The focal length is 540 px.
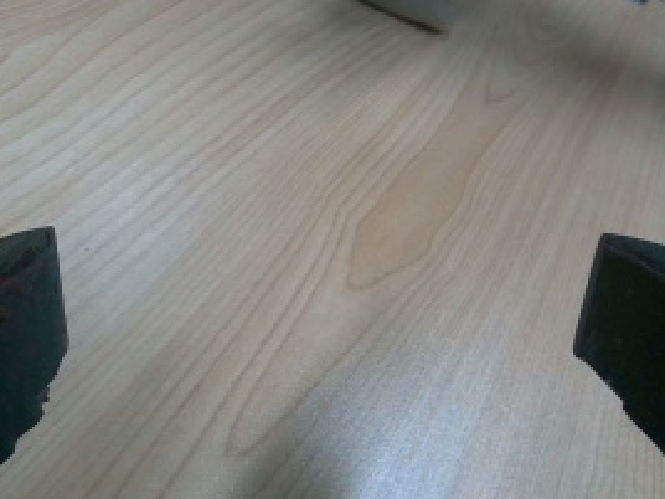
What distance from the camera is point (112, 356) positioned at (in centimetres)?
12.2

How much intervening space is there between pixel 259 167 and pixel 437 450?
9.6 centimetres

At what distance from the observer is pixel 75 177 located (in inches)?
5.64

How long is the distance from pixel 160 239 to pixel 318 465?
0.231 feet

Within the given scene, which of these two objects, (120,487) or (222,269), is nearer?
(120,487)

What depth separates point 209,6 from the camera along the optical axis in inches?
8.21

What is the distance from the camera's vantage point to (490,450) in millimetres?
146

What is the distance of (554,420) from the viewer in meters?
0.16

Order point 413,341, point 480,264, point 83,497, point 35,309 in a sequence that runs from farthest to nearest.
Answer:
point 480,264 → point 413,341 → point 83,497 → point 35,309

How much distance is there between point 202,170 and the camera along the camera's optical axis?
0.16m

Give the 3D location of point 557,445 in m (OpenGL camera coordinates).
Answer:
(0.060, -0.053, -0.155)

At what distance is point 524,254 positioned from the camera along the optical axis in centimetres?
19.4

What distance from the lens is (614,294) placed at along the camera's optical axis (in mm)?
85

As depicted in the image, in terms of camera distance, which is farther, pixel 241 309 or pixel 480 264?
pixel 480 264

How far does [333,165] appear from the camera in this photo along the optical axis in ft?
0.60

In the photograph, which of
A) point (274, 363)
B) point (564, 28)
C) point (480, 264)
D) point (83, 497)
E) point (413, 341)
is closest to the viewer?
point (83, 497)

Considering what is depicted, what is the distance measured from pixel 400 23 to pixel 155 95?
13.3 cm

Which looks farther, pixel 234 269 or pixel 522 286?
pixel 522 286

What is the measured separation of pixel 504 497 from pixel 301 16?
0.629ft

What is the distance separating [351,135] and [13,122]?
111mm

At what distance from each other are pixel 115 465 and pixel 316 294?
0.07m

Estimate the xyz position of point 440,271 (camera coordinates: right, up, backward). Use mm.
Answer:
(33, -7, -175)

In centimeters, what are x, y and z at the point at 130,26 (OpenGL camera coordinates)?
(-7.3, 8.1, -18.6)
